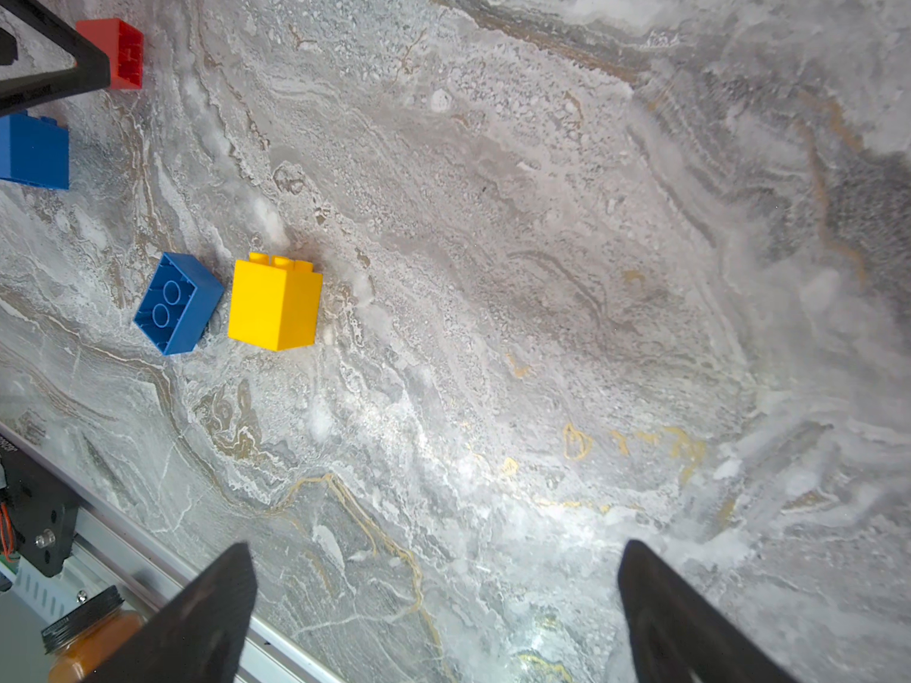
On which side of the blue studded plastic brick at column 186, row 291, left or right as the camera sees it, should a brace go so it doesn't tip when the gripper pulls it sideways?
Right.
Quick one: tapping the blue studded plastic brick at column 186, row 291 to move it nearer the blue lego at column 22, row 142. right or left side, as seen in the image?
Right.
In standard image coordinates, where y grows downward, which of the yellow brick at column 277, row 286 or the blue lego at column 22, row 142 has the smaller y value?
The blue lego.
